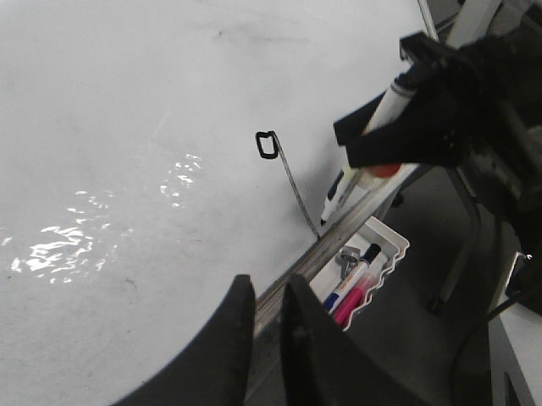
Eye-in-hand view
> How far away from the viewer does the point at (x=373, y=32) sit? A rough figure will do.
From where the picture was taken, the point at (x=373, y=32) is about 17 inches away.
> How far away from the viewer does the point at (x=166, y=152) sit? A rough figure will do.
From where the picture was taken, the point at (x=166, y=152) is about 10 inches away.
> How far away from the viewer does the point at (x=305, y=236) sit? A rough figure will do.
From where the picture was taken, the point at (x=305, y=236) is about 13 inches away.
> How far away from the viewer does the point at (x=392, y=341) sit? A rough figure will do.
From where the picture was taken, the point at (x=392, y=341) is about 49 inches away.
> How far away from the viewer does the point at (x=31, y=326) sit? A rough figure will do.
From where the picture was taken, the point at (x=31, y=326) is about 8 inches away.
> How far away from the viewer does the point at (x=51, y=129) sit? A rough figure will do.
From where the picture was taken, the point at (x=51, y=129) is about 8 inches away.
